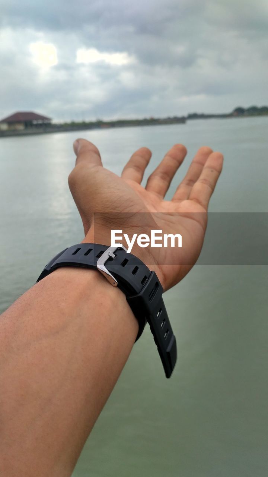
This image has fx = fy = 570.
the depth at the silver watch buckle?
418mm
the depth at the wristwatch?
409mm
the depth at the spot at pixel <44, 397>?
352mm
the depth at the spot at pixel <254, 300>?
548mm
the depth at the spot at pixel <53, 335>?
377mm
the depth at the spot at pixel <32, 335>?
376mm
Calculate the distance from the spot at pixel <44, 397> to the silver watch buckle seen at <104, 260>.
111mm
